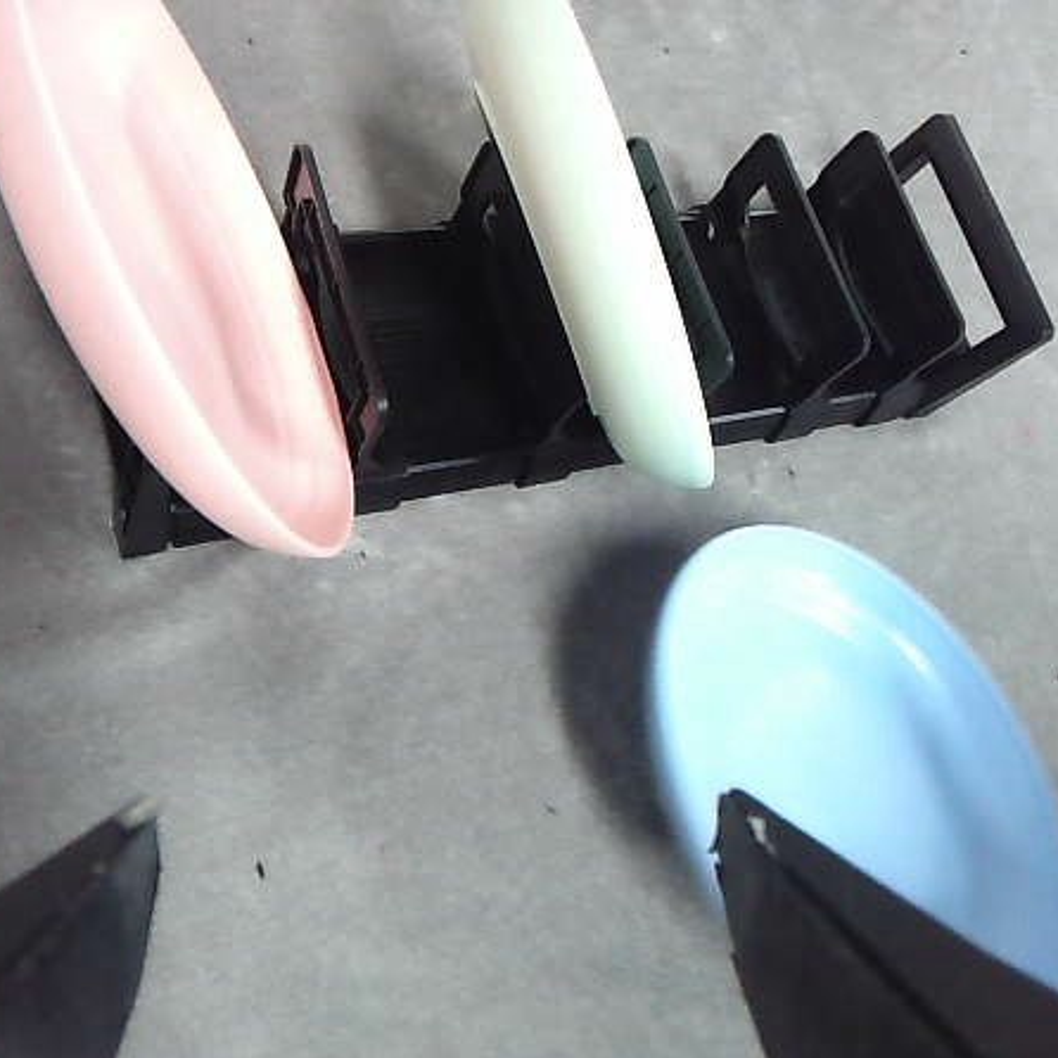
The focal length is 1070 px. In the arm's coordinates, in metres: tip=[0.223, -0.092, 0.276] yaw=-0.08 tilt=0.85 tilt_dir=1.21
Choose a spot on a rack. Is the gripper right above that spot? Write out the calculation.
Rack: pixel (444, 333)
Where the gripper would land: (201, 995)
Gap right in the picture ~ 0.072 m
Gap up in the picture ~ 0.254 m
Picture right, in the arm's axes = (cos(yaw), sin(yaw)) = (cos(-0.08), sin(-0.08)) = (0.997, -0.080)
Picture up, in the arm's axes = (-sin(yaw), cos(yaw)) = (0.080, 0.997)
Move = gap right * picture right + gap up * picture up = 0.072 * (0.997, -0.080) + 0.254 * (0.080, 0.997) = (0.092, 0.247) m
New position = tip + move = (0.223, -0.092) + (0.092, 0.247) = (0.315, 0.155) m
Distance to move = sqrt(0.092**2 + 0.247**2) = 0.264 m
Lined up (within 0.02 m)? 0.264 >= 0.02, so no
